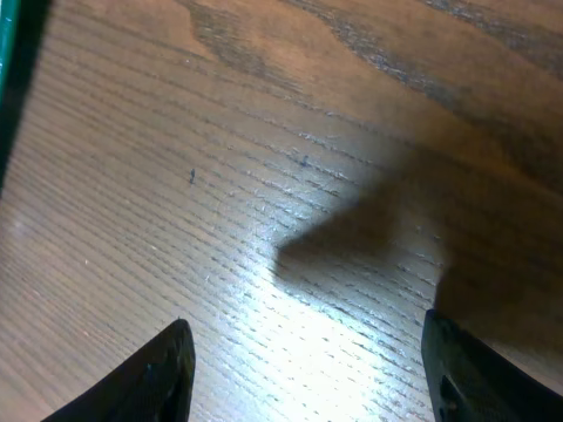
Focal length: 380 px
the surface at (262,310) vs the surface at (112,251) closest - the surface at (262,310)
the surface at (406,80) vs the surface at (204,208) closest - the surface at (406,80)
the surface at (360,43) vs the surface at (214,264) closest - the surface at (360,43)
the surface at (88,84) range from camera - 13.5 centimeters
